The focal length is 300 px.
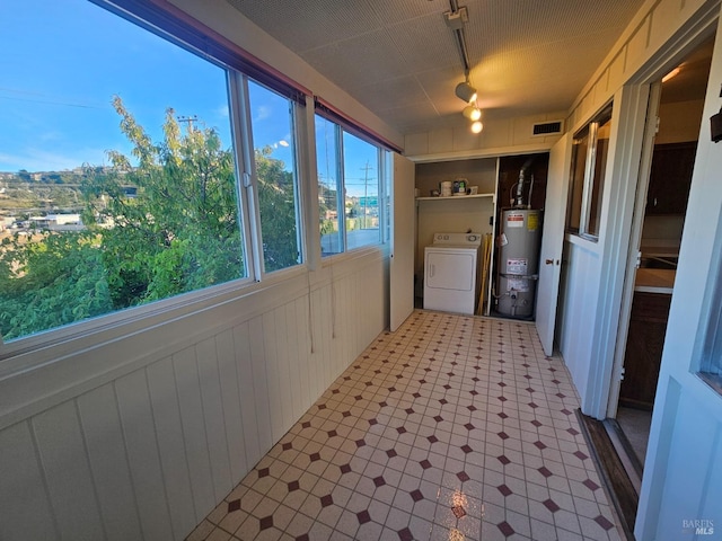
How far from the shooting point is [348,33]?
1.61m

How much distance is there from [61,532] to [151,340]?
1.89ft

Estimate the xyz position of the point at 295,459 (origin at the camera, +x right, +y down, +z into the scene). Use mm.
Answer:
(-370, 1059, 1668)

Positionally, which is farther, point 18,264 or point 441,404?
point 441,404

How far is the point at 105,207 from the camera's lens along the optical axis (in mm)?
1049

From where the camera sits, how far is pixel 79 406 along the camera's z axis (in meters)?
0.92

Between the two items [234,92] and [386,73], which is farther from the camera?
[386,73]

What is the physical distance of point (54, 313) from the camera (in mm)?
931

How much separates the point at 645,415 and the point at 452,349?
1.36m

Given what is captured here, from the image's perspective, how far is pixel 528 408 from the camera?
2.03 m

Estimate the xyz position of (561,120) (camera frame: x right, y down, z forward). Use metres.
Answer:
(2.00, -1.50, 2.97)

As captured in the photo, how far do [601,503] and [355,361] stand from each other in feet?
5.90

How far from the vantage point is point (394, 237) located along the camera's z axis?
3.17 m

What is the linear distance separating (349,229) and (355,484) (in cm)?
189

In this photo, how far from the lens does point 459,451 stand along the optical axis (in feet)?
5.53

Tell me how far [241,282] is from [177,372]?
521 millimetres

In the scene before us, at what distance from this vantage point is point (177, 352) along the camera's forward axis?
47.2 inches

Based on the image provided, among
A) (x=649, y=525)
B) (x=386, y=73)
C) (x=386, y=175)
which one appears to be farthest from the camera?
(x=386, y=175)

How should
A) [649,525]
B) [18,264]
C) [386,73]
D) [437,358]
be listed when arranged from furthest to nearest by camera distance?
1. [437,358]
2. [386,73]
3. [649,525]
4. [18,264]

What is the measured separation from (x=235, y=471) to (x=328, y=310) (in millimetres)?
1113

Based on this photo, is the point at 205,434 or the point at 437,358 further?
the point at 437,358

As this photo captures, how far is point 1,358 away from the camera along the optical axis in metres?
0.80

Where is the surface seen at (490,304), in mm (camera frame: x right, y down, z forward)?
(1649, 439, 3799)
